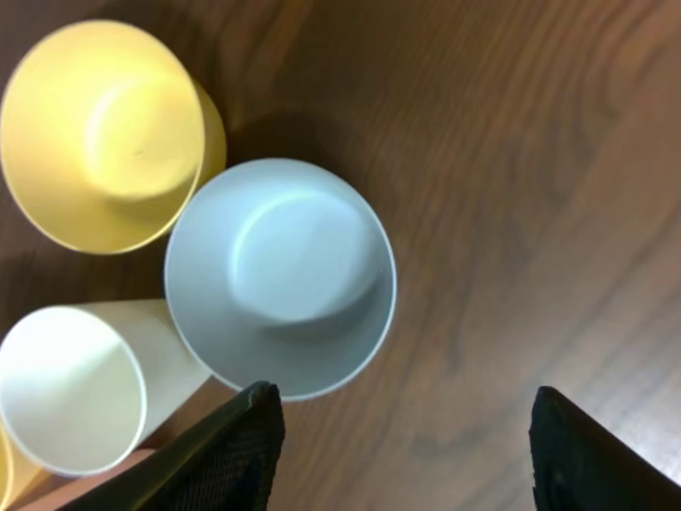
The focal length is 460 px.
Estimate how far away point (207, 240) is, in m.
0.256
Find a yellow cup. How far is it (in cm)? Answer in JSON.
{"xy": [112, 129], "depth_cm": 28.3}
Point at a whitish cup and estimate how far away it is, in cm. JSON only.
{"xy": [97, 369], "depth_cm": 25.7}
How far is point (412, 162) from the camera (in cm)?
25.8
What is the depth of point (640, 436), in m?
0.251
